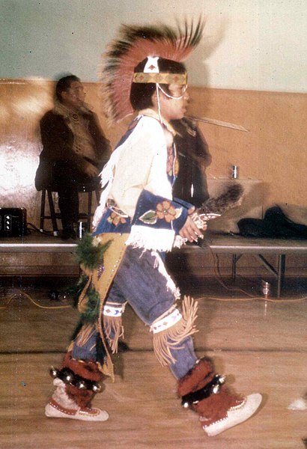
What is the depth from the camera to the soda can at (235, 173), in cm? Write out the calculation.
Edge pixels: (234, 165), (234, 179)
Physical size parallel to the image plane: about 14.1 cm
Apparent size = 179 - 165 = 14 px
Focal length: about 630 px
Distance from the camera = focal length * physical size / apparent size = 630 * 14.1 / 14 = 634.5 cm
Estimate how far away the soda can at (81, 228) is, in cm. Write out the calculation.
Edge pixels: (81, 221), (81, 238)
Physical size parallel to the image plane: about 14.6 cm
Apparent size = 238 - 221 = 17 px
Distance from the camera = focal length * physical size / apparent size = 630 * 14.6 / 17 = 541.1 cm
